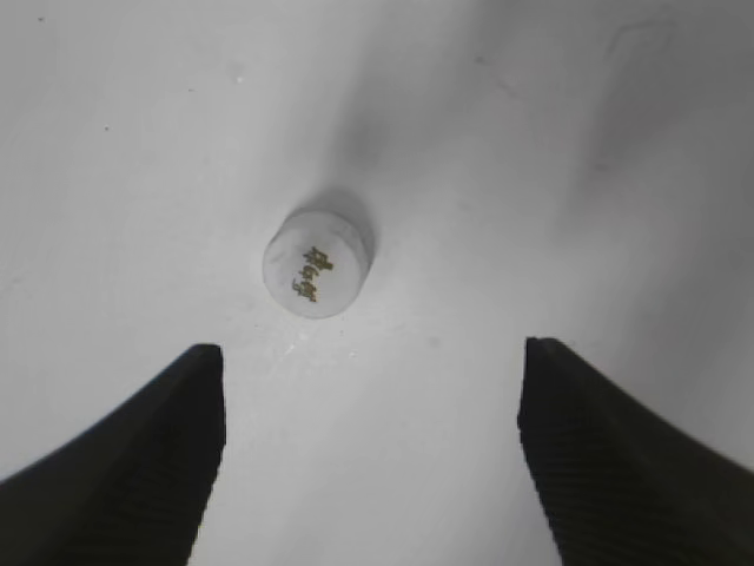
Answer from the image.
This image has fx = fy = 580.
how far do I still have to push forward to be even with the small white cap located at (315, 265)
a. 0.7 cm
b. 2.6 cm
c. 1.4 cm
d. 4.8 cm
d
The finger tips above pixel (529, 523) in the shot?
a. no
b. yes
b
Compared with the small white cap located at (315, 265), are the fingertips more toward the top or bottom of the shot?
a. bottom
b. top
a
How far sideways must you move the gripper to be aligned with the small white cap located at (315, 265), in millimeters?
Left: 16 mm.
